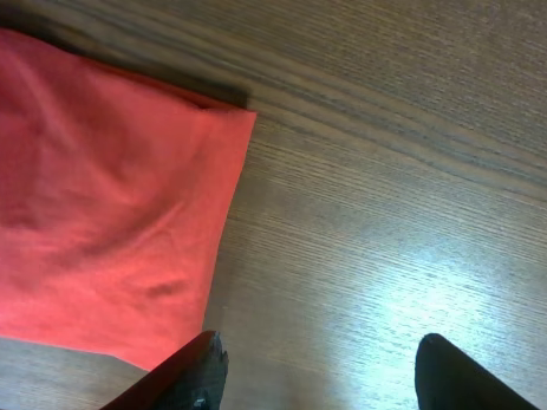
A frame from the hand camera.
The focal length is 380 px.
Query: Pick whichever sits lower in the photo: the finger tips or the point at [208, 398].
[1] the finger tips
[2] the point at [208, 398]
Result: [2]
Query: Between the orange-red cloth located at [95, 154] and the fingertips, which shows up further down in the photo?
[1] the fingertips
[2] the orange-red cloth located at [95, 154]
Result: [1]
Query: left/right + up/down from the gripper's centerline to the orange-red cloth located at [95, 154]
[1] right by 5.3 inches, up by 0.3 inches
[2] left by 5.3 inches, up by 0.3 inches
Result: [2]
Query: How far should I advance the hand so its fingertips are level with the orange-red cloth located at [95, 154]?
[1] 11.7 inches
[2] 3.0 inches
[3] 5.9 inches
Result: [3]
